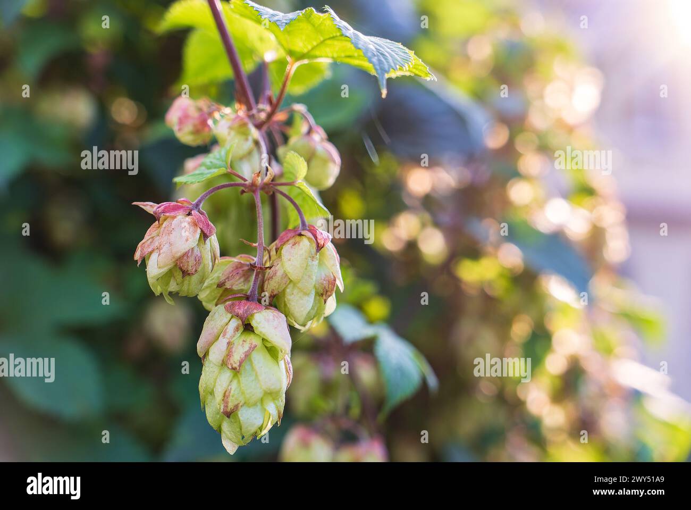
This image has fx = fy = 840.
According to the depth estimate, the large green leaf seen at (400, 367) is 31 centimeters from the camera.
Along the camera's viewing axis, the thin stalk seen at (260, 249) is 23 centimeters out.
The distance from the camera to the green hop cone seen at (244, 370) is 22 centimeters.
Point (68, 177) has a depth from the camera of 46 centimeters.
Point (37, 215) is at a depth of 46 centimeters.
